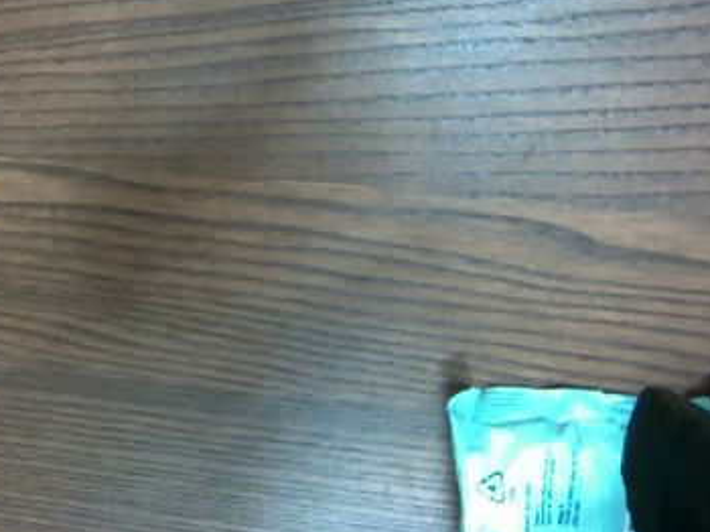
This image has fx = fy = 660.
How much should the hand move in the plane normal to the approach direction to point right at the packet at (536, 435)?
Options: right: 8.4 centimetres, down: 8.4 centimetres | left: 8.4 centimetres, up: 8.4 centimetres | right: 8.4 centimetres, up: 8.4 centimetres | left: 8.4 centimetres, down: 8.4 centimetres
right: 8.4 centimetres, down: 8.4 centimetres
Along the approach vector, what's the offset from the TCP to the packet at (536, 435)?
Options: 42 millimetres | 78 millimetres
78 millimetres
